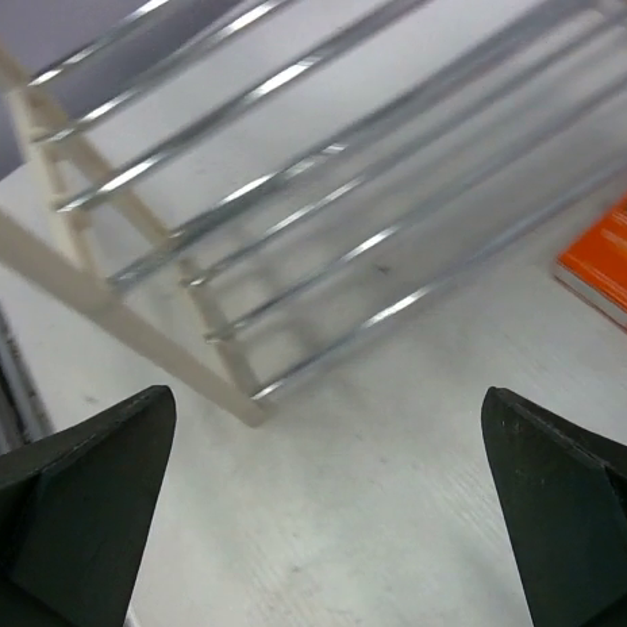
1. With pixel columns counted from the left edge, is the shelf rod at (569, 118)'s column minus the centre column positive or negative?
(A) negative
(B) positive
B
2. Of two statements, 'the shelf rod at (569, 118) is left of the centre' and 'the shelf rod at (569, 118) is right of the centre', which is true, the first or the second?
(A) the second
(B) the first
A
